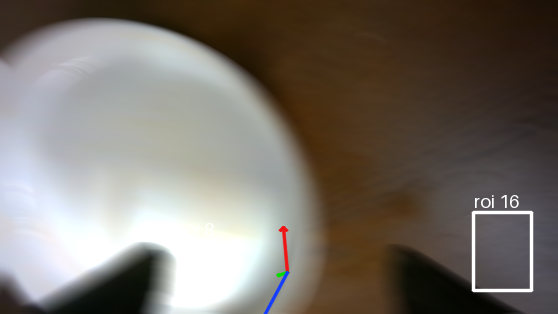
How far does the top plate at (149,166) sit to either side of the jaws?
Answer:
Left by 7.7 centimeters
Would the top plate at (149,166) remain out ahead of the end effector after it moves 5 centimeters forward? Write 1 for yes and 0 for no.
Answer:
1
